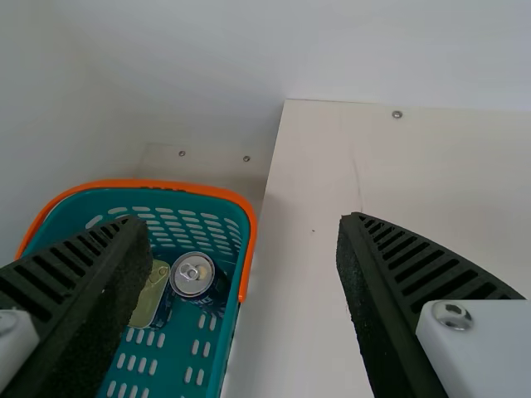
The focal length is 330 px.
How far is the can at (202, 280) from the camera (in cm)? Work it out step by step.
True size: about 5.4 cm
Edges: (191, 303), (213, 261)
Apparent size = sqrt((213 - 191)^2 + (303 - 261)^2) = 47 px
Depth = focal length * true size / apparent size = 330 * 5.4 / 47 = 37.9 cm
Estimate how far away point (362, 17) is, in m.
0.376
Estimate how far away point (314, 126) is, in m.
0.481
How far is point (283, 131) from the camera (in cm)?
48.3
